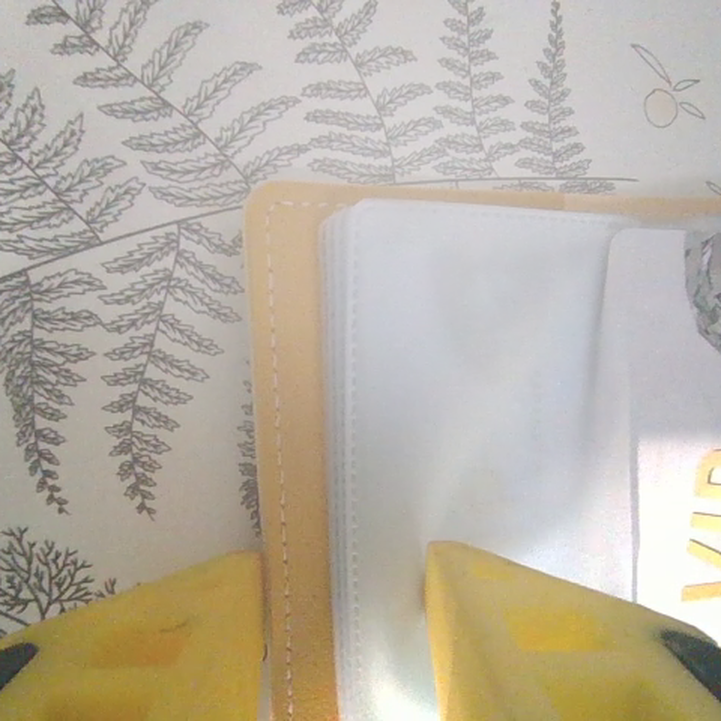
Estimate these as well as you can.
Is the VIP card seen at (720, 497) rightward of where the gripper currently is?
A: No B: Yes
B
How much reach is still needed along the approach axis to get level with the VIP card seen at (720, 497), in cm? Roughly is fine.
2 centimeters
